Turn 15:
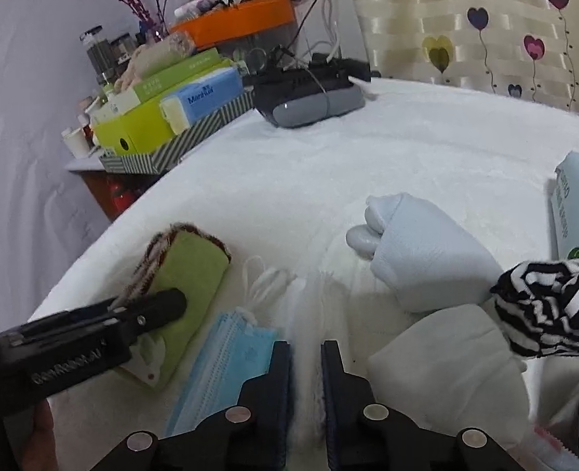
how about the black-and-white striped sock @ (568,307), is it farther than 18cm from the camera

Nope.

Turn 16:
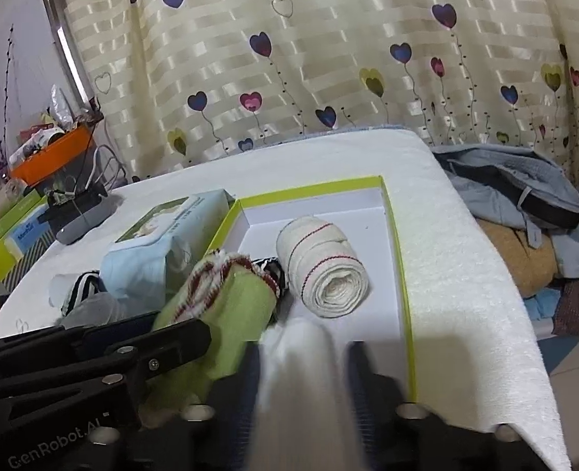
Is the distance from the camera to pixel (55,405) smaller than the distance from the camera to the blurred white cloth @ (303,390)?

Yep.

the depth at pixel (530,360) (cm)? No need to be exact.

14cm.

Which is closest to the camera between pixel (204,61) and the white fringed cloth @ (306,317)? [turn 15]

The white fringed cloth @ (306,317).

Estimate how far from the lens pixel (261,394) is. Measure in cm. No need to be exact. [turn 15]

8cm.

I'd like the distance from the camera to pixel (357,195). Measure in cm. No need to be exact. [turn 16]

31cm.

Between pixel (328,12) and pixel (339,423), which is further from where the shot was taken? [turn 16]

Pixel (328,12).

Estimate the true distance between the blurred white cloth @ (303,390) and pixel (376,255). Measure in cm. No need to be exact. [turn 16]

14cm.

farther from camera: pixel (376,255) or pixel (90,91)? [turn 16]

Pixel (90,91).

